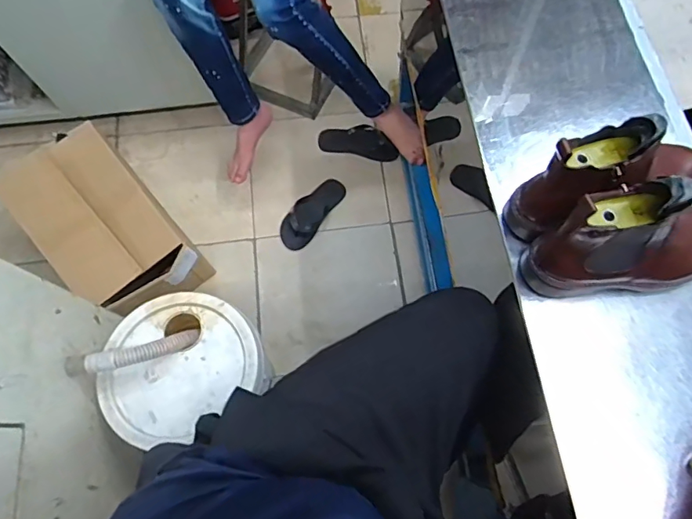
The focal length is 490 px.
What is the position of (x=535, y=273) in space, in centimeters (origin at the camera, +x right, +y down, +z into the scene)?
(21.9, 1.6, 54.6)

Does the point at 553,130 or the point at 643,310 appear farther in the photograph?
the point at 553,130

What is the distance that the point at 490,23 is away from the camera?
0.85 meters

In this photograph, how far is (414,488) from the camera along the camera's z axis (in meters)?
0.54

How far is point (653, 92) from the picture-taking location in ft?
2.18

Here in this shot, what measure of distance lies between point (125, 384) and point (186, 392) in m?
0.12

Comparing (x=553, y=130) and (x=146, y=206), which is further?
(x=146, y=206)

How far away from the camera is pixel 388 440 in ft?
1.81

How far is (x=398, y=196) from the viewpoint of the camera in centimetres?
143.4

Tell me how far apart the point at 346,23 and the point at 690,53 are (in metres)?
1.20

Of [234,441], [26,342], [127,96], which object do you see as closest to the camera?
[234,441]

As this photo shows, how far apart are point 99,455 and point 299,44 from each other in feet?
2.91

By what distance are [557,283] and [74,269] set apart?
1.05m

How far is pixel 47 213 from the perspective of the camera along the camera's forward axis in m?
1.20

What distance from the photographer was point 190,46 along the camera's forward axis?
106.0cm

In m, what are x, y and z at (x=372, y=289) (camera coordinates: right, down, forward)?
(0.076, 0.084, 1.341)

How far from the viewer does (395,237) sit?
1.41m

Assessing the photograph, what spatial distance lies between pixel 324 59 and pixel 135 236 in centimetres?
60.8

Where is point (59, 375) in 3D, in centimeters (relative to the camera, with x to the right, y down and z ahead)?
(-48.9, 19.9, 86.6)

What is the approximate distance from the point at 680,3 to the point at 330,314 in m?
1.00

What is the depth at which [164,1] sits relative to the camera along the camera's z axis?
3.195 ft

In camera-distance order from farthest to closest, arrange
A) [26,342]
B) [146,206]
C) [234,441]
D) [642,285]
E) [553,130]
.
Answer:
[146,206] > [26,342] > [553,130] > [642,285] > [234,441]

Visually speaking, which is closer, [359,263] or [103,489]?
[103,489]
